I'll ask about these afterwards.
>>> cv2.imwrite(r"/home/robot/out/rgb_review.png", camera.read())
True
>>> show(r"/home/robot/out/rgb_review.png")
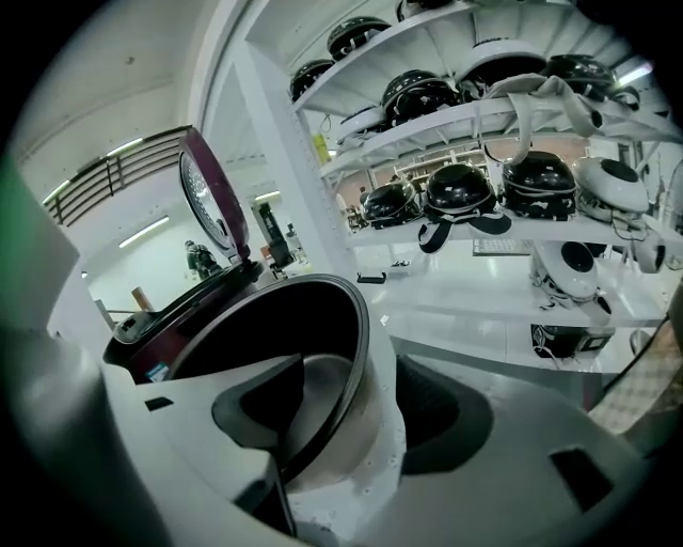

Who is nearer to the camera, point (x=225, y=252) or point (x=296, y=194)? Point (x=225, y=252).
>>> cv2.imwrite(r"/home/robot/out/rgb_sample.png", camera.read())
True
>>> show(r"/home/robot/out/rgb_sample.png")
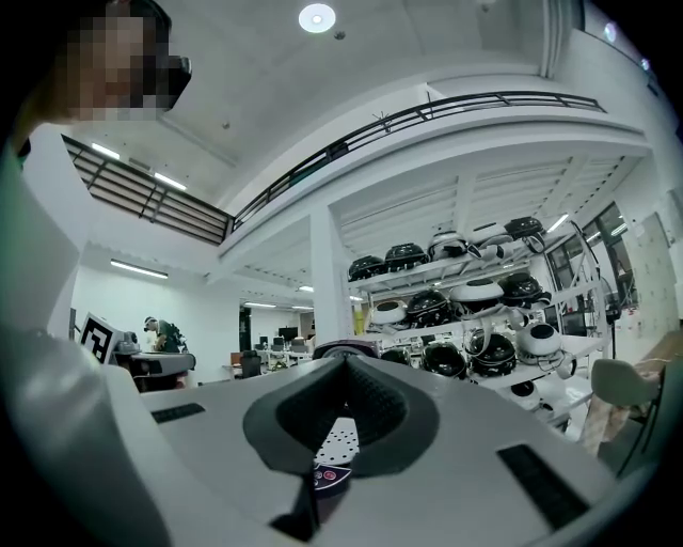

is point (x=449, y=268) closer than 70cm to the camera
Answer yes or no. No.
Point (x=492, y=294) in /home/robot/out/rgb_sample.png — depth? 77.6cm.
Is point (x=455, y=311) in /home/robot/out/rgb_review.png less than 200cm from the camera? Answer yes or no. Yes.
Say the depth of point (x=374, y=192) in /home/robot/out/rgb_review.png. 94.3cm.
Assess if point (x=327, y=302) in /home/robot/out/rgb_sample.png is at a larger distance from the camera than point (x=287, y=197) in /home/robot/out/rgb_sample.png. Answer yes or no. No.
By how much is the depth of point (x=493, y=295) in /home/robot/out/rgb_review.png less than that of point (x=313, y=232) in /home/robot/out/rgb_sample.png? 82.6cm.
